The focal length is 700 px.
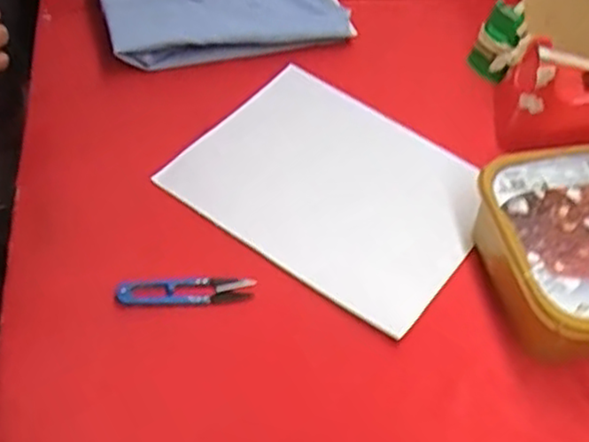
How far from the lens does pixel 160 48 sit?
2.277 feet

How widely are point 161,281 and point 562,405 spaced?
0.315 metres

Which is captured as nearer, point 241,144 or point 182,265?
point 182,265

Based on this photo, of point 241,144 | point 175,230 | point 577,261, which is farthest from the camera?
point 241,144

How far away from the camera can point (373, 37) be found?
29.87 inches

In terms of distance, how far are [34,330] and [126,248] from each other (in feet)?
0.311

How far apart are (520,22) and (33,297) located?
1.720 feet

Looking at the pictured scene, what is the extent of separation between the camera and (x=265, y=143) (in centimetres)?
64.3

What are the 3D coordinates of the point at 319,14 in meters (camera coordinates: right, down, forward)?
(0.026, -0.221, 0.750)

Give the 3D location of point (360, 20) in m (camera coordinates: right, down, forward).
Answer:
(0.072, -0.218, 0.765)

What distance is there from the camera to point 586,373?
1.742 feet

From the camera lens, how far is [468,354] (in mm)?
535

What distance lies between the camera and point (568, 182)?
1.842ft

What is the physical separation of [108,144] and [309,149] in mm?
184

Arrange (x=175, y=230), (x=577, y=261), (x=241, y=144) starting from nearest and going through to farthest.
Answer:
(x=577, y=261) → (x=175, y=230) → (x=241, y=144)

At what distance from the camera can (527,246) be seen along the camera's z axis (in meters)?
0.519

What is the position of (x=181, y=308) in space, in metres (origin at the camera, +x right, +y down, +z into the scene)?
(-0.087, 0.067, 0.542)

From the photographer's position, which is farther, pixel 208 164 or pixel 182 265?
pixel 208 164

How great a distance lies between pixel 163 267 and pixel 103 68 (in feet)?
0.784

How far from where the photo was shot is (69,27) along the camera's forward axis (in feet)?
2.310

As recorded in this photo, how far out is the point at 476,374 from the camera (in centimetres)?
52.9

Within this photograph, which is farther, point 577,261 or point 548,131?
point 548,131

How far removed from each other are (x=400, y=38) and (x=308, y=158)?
0.733 feet
